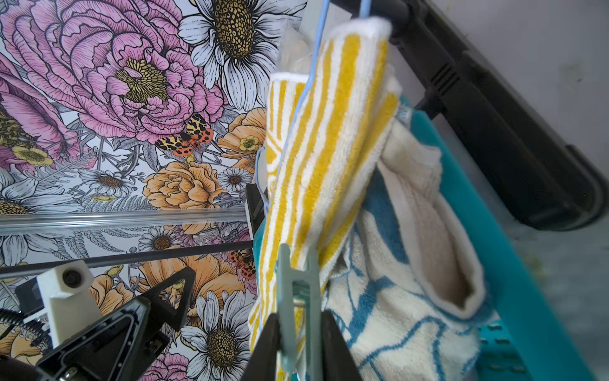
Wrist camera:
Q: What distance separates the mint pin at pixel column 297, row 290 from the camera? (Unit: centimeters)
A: Estimated at 10.4 centimeters.
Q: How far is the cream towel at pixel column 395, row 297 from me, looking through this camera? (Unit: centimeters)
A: Close to 15.6 centimeters.
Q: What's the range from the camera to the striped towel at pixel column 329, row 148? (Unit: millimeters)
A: The camera is 120 millimeters from the striped towel at pixel column 329, row 148.
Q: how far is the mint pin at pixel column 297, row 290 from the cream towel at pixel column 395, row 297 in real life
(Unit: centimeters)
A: Around 9.2 centimeters, point to point.
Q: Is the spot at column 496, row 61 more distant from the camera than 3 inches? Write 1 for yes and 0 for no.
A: 1
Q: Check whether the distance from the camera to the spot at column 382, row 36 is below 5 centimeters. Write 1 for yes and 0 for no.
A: 0
